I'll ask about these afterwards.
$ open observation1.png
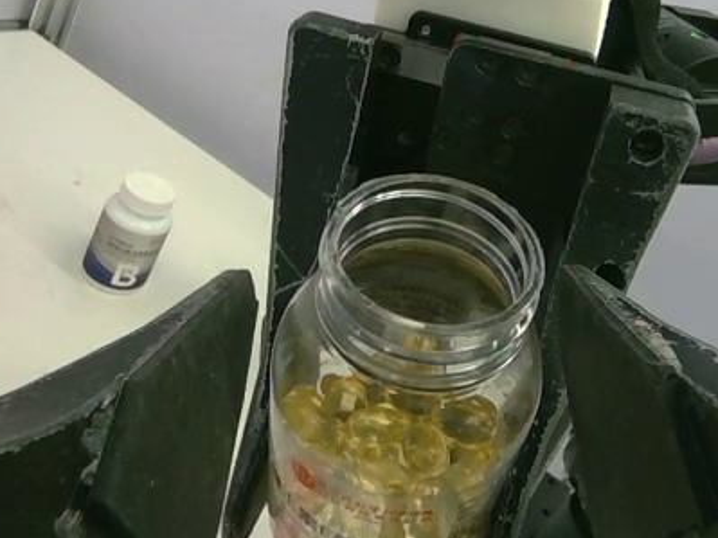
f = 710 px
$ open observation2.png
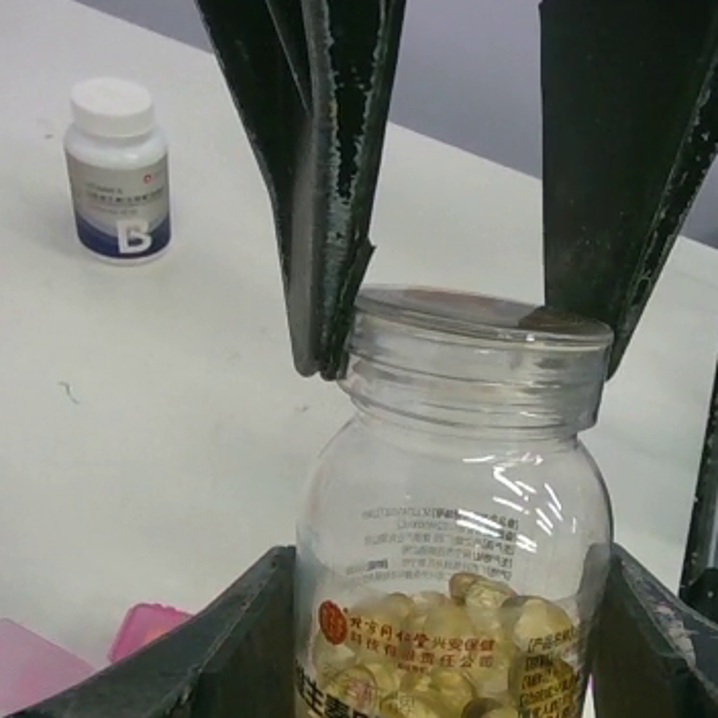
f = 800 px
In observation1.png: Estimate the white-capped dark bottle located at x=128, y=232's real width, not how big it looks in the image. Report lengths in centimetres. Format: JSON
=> {"value_cm": 5}
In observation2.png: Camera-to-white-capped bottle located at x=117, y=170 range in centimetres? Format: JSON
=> {"value_cm": 40}
